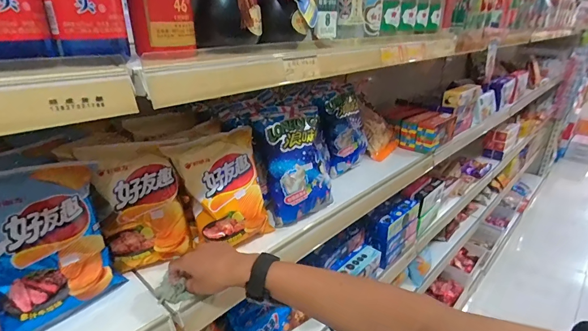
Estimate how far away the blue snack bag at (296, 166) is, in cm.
70.4
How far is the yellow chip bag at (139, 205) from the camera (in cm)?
57.4
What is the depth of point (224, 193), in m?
0.584
